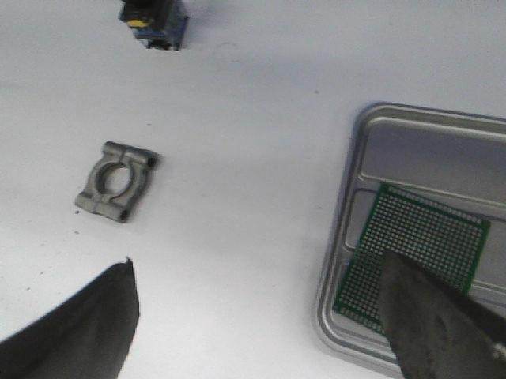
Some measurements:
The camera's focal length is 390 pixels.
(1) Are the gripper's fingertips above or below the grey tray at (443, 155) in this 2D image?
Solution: below
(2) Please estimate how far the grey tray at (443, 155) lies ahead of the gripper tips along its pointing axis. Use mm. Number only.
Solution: 127
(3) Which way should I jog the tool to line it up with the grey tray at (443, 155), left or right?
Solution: right
